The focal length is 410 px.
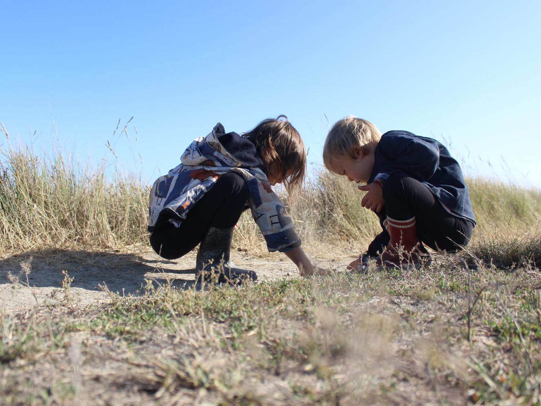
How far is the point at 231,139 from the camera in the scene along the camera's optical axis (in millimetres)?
2656

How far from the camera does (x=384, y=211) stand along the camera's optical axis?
2.86m

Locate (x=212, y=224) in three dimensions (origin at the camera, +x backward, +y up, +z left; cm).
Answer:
(-264, -14, 37)

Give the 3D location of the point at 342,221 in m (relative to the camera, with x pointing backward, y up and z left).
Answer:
(-5.01, -0.22, -0.87)

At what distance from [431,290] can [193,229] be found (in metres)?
1.46

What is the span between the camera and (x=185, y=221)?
2587 millimetres

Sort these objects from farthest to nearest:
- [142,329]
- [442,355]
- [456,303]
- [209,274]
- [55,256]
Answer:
[55,256] → [209,274] → [456,303] → [142,329] → [442,355]

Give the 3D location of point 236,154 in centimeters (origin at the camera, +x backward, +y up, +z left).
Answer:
(-263, 31, 22)

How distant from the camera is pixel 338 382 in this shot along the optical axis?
97cm

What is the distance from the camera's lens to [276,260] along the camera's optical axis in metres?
3.69

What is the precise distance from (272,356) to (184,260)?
2461 mm

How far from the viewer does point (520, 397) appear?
0.93 metres

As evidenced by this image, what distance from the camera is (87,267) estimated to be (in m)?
2.97

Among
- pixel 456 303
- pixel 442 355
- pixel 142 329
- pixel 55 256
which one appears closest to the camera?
pixel 442 355

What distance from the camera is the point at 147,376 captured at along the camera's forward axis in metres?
0.95

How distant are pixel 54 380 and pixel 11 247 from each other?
2715 millimetres

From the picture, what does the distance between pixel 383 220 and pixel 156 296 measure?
5.88 feet

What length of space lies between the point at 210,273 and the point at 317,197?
321cm

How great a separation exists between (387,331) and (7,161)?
353 cm

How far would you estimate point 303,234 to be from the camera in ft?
15.2

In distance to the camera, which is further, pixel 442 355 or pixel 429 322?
pixel 429 322

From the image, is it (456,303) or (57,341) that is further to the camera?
(456,303)
